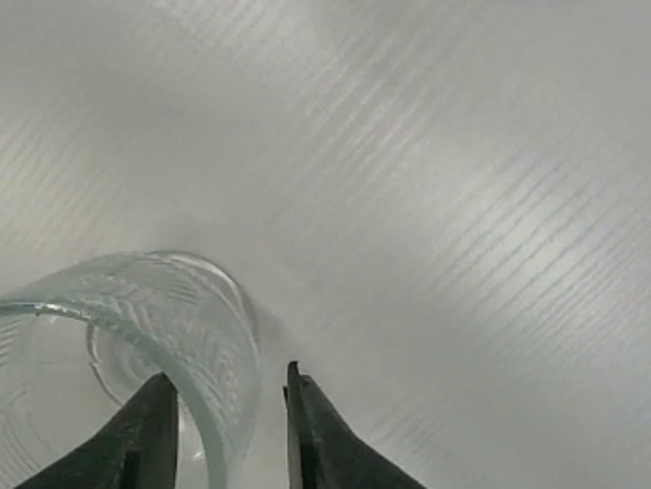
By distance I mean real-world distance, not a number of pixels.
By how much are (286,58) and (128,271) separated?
0.082m

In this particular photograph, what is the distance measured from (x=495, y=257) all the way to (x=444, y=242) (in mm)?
17

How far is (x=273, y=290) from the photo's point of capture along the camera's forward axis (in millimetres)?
241

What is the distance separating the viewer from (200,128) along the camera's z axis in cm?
23.5

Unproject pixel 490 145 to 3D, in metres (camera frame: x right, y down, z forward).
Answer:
(0.050, -0.030, 0.235)

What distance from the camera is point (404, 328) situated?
24.2cm

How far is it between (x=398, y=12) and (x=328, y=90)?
0.101ft

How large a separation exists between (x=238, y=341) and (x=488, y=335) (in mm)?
79

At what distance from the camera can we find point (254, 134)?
0.235m

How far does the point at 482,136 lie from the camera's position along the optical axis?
0.234 m

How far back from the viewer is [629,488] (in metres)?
0.248

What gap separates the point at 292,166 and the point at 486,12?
0.240 ft

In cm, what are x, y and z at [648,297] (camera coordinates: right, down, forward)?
(10.0, 1.7, 24.0)

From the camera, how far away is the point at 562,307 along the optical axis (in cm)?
24.1

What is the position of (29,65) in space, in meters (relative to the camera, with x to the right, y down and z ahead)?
(-0.094, -0.057, 0.232)

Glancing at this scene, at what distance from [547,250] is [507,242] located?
13 millimetres

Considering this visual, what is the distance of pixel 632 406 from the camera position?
9.63 inches

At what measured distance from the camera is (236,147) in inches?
9.27
